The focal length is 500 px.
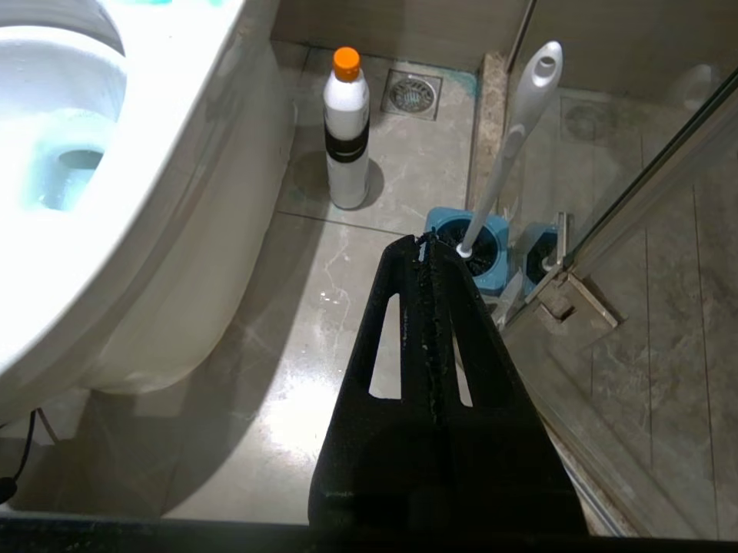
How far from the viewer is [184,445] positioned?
0.661m

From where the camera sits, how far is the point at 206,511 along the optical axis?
2.069 feet

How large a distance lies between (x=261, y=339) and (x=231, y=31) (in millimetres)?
427

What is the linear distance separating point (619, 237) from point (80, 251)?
0.370 m

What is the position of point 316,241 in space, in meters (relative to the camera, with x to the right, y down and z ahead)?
(-0.083, -0.055, 0.781)

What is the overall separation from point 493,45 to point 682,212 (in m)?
0.665

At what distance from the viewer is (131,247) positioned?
356 millimetres

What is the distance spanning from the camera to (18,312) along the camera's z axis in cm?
31.3

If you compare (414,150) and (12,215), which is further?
(414,150)

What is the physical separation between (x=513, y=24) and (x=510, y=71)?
0.075m

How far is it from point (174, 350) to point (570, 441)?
1.727 feet

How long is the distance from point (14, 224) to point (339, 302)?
0.410 m

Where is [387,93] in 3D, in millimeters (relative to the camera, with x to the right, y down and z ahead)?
(32, -332, 901)

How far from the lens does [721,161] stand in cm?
26.5

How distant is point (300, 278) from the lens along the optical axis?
2.481 feet

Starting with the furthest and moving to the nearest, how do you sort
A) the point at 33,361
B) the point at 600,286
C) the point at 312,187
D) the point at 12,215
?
the point at 312,187
the point at 12,215
the point at 600,286
the point at 33,361

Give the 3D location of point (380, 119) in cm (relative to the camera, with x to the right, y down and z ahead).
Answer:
(2.0, -27.7, 87.6)

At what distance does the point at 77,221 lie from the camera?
0.340 metres

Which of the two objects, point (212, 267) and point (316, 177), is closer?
point (212, 267)

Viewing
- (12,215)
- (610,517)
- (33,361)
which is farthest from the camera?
(610,517)

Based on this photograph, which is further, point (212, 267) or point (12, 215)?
point (212, 267)

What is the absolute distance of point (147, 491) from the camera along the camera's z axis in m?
0.639

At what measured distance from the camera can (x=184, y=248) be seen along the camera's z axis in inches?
21.29
